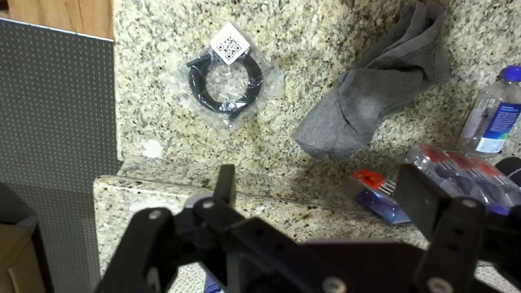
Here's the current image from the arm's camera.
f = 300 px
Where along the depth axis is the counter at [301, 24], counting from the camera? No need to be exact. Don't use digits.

Five hundred seventeen millimetres

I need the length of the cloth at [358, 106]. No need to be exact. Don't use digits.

Three hundred twenty millimetres

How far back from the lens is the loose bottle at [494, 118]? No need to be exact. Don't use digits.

Five hundred fifty-four millimetres

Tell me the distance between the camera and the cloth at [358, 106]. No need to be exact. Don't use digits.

Five hundred twelve millimetres

